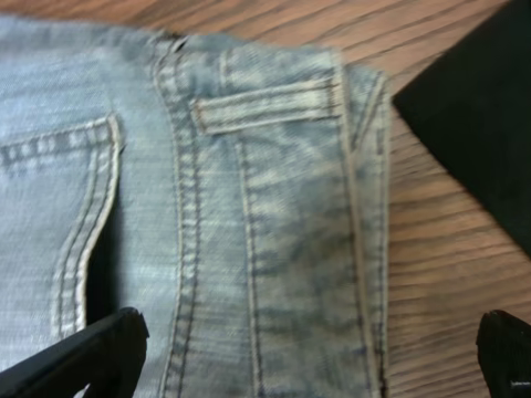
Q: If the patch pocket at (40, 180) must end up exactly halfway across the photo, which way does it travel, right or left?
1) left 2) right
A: 2
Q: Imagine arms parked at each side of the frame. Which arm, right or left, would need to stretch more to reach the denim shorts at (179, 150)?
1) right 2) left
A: 1
